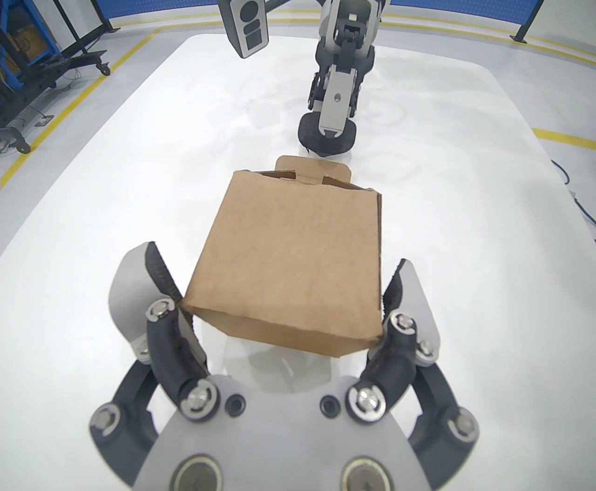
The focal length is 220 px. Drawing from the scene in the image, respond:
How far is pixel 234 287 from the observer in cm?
9.4

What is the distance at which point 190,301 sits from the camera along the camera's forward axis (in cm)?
9.1

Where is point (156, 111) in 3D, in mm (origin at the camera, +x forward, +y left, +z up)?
(296, 177, 190)

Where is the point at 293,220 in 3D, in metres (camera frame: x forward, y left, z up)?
(0.111, -0.004, 0.015)

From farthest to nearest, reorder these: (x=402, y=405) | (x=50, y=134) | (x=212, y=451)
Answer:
(x=50, y=134)
(x=402, y=405)
(x=212, y=451)

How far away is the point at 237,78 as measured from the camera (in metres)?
0.339

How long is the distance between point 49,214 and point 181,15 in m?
3.389

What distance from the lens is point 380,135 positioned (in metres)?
0.272

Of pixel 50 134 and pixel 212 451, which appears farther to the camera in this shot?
pixel 50 134

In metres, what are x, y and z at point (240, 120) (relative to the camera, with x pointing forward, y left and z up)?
(0.285, 0.057, 0.168)

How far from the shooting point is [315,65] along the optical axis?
1.177 ft

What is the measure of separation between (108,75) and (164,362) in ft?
8.729

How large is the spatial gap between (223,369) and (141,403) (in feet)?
0.278

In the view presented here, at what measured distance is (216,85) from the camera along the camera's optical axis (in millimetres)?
328

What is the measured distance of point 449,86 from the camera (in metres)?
0.341

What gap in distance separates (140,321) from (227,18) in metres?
0.249

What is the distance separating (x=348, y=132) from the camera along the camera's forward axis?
0.228 metres

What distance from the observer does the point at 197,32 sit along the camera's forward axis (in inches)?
82.80

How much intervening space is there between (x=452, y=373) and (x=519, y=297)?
0.314 feet

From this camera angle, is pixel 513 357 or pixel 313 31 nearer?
pixel 513 357

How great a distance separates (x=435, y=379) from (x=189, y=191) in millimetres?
238

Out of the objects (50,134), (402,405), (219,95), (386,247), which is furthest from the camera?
(50,134)

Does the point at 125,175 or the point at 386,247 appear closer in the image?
the point at 386,247
